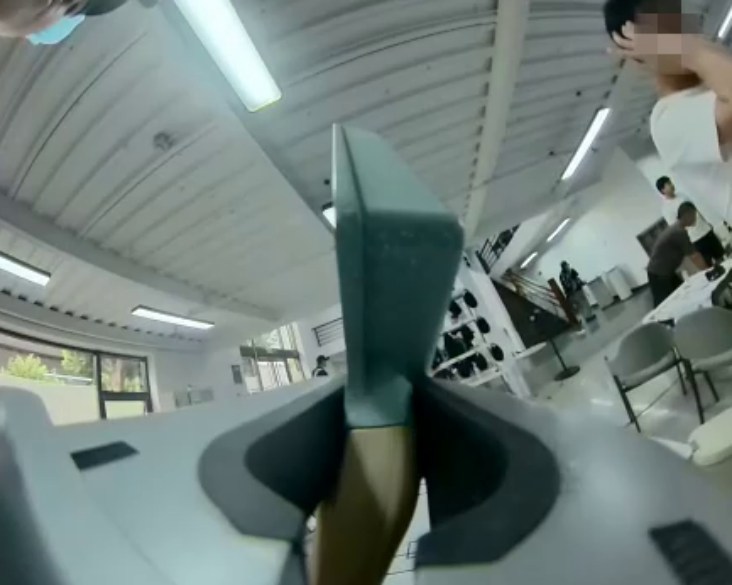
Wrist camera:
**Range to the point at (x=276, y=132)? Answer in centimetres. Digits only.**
156.3

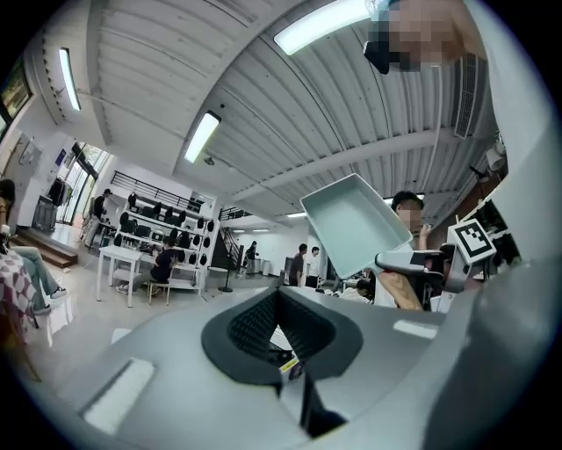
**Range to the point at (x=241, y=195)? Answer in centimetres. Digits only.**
371.1

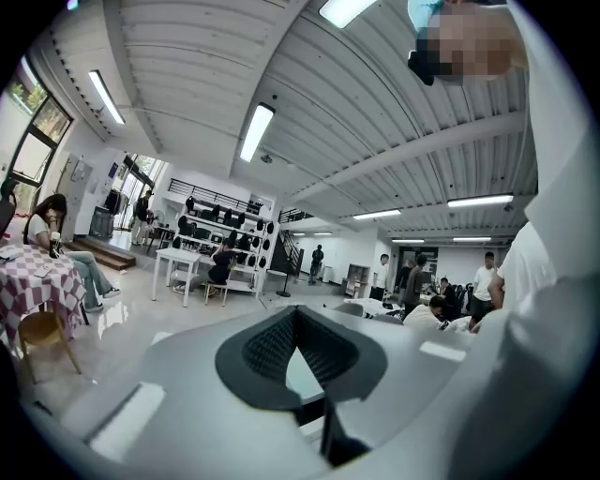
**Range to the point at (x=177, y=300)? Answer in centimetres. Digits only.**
172.3

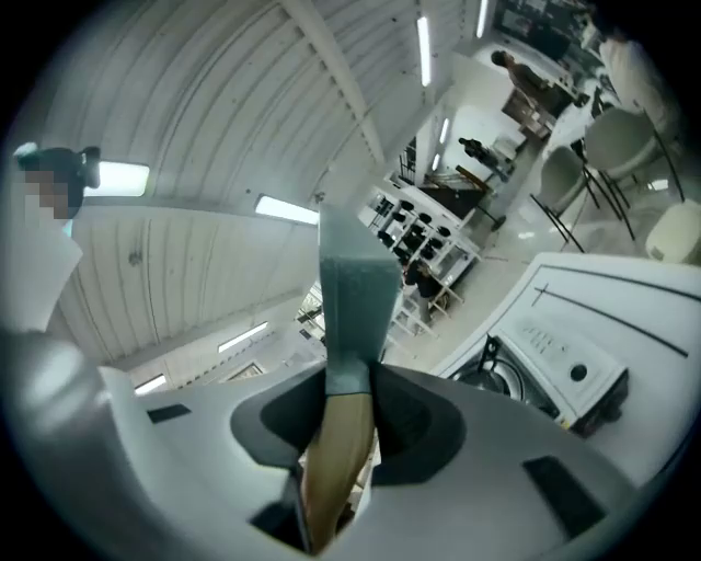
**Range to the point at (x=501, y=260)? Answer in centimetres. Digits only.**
190.4

